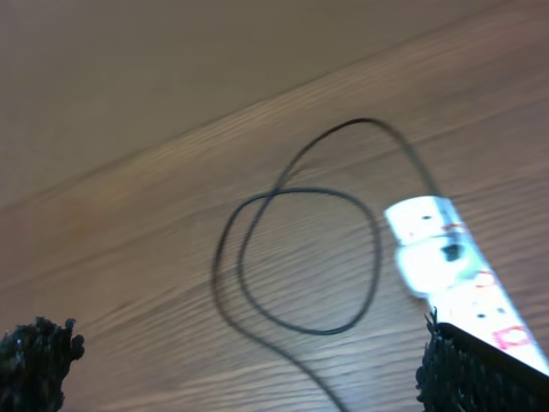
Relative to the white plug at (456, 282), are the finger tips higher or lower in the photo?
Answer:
lower
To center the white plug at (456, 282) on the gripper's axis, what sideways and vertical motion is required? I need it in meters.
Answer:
0.188 to the right, 0.134 down
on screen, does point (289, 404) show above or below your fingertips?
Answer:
below
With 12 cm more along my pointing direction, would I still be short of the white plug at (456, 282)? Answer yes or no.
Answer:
yes
